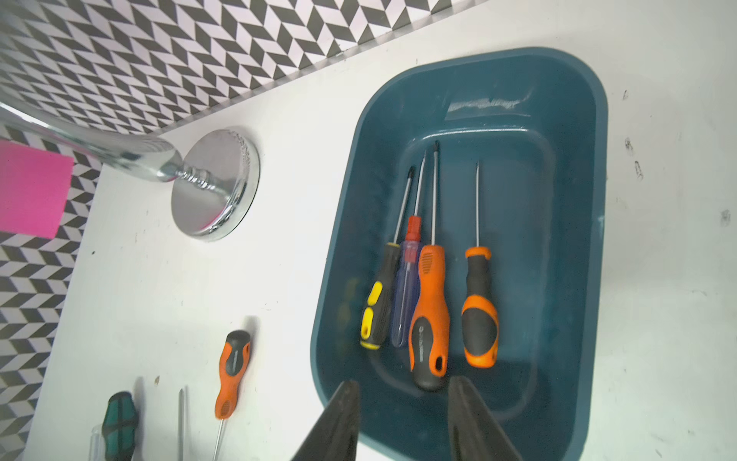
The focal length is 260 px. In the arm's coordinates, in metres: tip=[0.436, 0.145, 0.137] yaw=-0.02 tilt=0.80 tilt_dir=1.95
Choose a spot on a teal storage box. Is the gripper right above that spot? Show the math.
Teal storage box: at (590, 200)
Going straight down, the gripper lands at: (440, 353)
Error right in the picture ≈ 0.089 m
Error up in the picture ≈ 0.081 m
Picture right, in the arm's axes = (cos(yaw), sin(yaw)) = (cos(-0.02), sin(-0.02)) = (1.000, -0.020)
Picture up, in the arm's axes = (-sin(yaw), cos(yaw)) = (0.020, 1.000)
Move = error right × picture right + error up × picture up = 0.089 × (1.000, -0.020) + 0.081 × (0.020, 1.000) = (0.091, 0.079) m
New position = tip + move = (0.436, 0.145) + (0.091, 0.079) = (0.527, 0.224) m
Distance to move = √(0.091² + 0.079²) = 0.121 m
Lined up (within 0.02 m)? 0.121 ≥ 0.02, so no
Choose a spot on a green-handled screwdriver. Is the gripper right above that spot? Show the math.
Green-handled screwdriver: at (119, 423)
Going straight down, the gripper lands at: (440, 353)
Error right in the picture ≈ -0.385 m
Error up in the picture ≈ -0.096 m
Picture right, in the arm's axes = (cos(yaw), sin(yaw)) = (cos(-0.02), sin(-0.02)) = (1.000, -0.020)
Picture up, in the arm's axes = (-sin(yaw), cos(yaw)) = (0.020, 1.000)
Move = error right × picture right + error up × picture up = -0.385 × (1.000, -0.020) + (-0.096) × (0.020, 1.000) = (-0.387, -0.088) m
New position = tip + move = (0.436, 0.145) + (-0.387, -0.088) = (0.049, 0.057) m
Distance to move = √((-0.387)² + (-0.088)²) = 0.397 m
Lined up (within 0.02 m)? 0.397 ≥ 0.02, so no
